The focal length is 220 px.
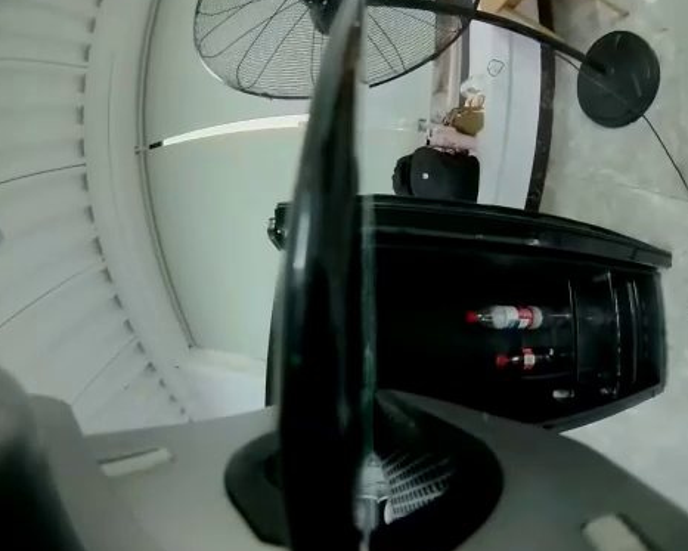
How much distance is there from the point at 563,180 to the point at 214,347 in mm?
2825

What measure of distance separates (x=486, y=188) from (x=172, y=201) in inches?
79.94

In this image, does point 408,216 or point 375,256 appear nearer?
point 408,216

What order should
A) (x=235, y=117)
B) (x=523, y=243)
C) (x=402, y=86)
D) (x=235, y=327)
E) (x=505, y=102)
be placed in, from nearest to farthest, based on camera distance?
(x=523, y=243) < (x=505, y=102) < (x=402, y=86) < (x=235, y=117) < (x=235, y=327)

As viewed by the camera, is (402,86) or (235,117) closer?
(402,86)

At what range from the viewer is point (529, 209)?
36.71 inches

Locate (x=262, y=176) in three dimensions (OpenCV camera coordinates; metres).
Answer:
(-0.512, -0.605, 1.293)

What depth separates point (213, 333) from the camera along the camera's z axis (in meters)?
1.859

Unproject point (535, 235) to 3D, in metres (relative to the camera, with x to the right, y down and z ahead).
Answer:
(0.335, -0.073, 0.308)

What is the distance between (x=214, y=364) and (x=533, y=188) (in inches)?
105.54

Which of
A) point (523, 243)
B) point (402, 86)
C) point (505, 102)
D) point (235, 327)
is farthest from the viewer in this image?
point (235, 327)

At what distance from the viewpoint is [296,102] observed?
1094mm

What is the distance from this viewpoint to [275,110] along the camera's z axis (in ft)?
3.677

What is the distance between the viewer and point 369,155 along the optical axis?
3.914 ft

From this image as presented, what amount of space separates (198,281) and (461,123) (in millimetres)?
2053

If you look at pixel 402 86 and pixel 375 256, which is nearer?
pixel 375 256

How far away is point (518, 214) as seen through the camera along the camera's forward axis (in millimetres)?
308

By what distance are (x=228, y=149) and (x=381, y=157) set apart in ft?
3.129

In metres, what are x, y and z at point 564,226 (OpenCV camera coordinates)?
(0.401, -0.094, 0.291)

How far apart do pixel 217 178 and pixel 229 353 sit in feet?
4.922

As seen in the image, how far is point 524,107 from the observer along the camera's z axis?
72.2 cm

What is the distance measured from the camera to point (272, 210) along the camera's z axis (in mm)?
1371

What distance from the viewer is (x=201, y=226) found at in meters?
1.467
